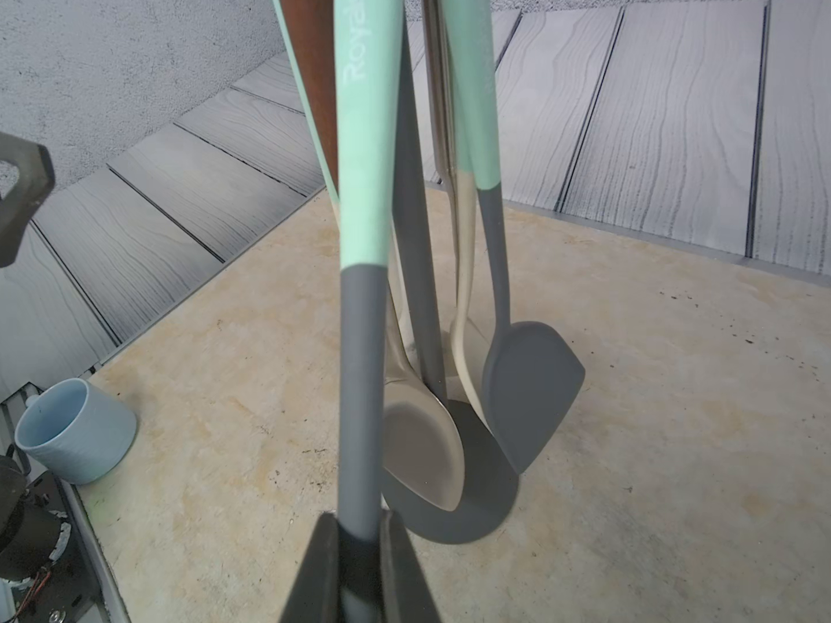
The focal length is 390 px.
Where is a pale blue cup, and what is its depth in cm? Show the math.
Location: (77, 428)
Opposite edges: (28, 399), (119, 459)
Apparent size = √((119 − 28)² + (459 − 399)²) = 109 px
Physical size ≈ 12.9 cm
Depth = focal length × physical size ÷ apparent size = 390 × 12.9 ÷ 109 = 46.2 cm
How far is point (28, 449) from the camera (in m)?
0.44
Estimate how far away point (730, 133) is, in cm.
42.5
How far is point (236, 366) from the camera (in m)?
0.55
